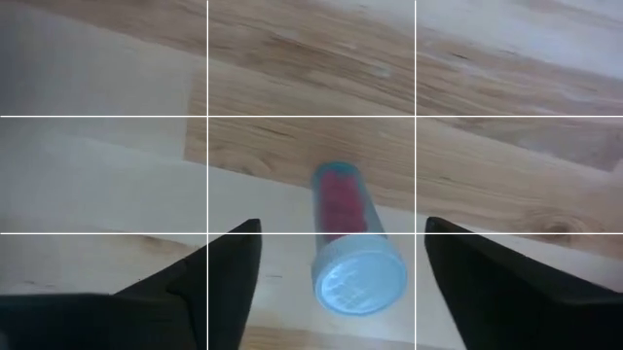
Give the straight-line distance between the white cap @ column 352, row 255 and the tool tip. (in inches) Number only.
1.2
